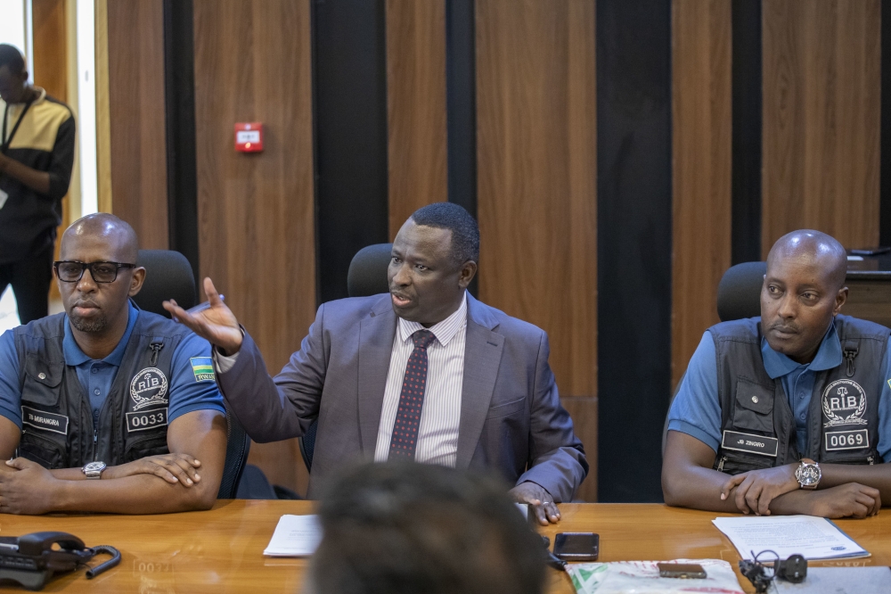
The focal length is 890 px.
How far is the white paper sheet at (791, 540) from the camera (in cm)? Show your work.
Edges: (712, 520), (869, 555)
Real size parallel to the image plane: about 34.0 cm
Size in the image = sqrt((869 - 712)^2 + (555 - 520)^2) = 161 px
Distance from the camera = focal length * real size / size in the image = 890 * 34.0 / 161 = 188.0 cm
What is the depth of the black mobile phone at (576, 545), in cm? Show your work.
Edges: (553, 547), (599, 547)
Real size parallel to the image plane: about 9.3 cm
Size in the image = 599 - 553 = 46 px
Distance from the camera = focal length * real size / size in the image = 890 * 9.3 / 46 = 179.9 cm
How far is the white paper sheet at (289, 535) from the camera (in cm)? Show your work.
Edges: (271, 538), (321, 537)
Real size parallel to the image plane: about 10.7 cm
Size in the image = sqrt((321 - 271)^2 + (538 - 537)^2) = 50 px
Distance from the camera = focal length * real size / size in the image = 890 * 10.7 / 50 = 190.5 cm
